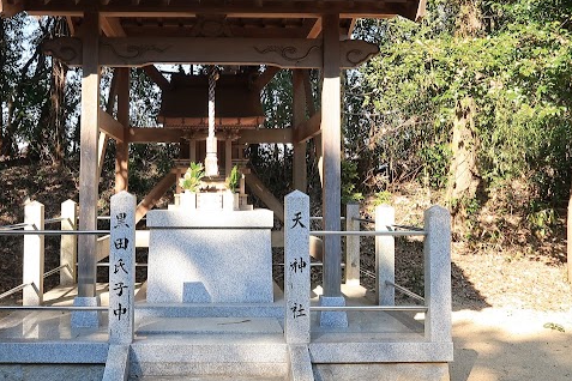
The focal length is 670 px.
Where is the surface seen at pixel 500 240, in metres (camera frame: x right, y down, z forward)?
(3.20, 0.73, 10.53)

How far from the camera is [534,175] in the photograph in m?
11.1

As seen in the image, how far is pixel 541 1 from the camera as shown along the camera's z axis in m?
8.24

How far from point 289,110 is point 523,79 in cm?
432

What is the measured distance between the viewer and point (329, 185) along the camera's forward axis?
523 cm

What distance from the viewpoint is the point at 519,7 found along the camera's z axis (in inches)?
329

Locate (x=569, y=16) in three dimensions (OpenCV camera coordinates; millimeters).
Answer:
(3318, -2065, 8173)

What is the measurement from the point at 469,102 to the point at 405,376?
6.34m

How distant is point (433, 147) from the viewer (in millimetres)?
10870

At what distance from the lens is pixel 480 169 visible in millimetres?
10644

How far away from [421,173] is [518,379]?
6.17 m

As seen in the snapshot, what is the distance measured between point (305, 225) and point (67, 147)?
32.2ft

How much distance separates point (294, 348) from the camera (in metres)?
4.38

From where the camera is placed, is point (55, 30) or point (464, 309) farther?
point (55, 30)

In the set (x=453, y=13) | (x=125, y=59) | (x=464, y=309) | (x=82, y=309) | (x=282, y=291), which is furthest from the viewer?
(x=453, y=13)

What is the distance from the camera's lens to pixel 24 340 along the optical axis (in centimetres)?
432

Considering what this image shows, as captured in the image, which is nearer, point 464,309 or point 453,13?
point 464,309

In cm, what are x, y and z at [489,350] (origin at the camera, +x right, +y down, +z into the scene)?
(200, 157, 698)

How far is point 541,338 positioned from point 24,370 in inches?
215

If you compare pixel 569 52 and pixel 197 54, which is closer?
pixel 197 54

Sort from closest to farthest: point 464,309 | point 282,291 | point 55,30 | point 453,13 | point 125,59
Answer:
point 125,59, point 282,291, point 464,309, point 453,13, point 55,30

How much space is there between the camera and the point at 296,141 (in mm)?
6928

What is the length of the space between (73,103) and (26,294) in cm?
824
